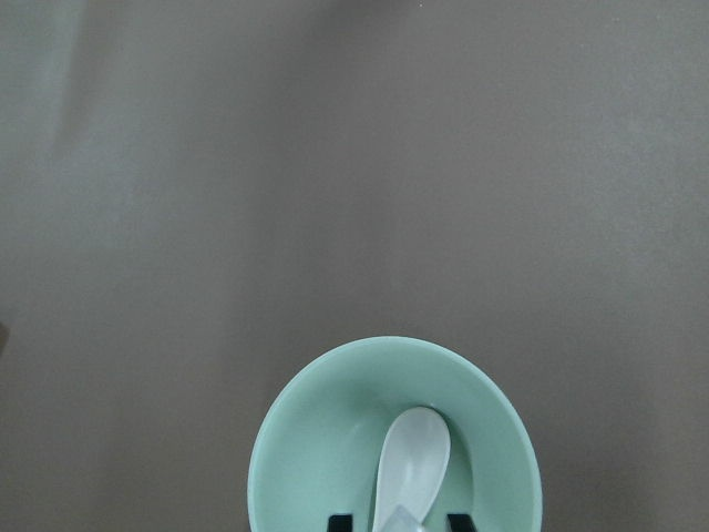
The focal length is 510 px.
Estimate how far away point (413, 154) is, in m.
0.36
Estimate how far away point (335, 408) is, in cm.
27.6
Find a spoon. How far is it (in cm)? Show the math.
Position in the image: (414, 457)
Endpoints: (379, 465), (442, 478)
Apparent span = √((442 − 379)² + (478 − 465)²) = 64 px
Physical span ≈ 3.3 cm
Distance = focal length × physical span / apparent span = 510 × 3.3 / 64 = 26.3 cm
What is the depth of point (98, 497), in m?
0.32
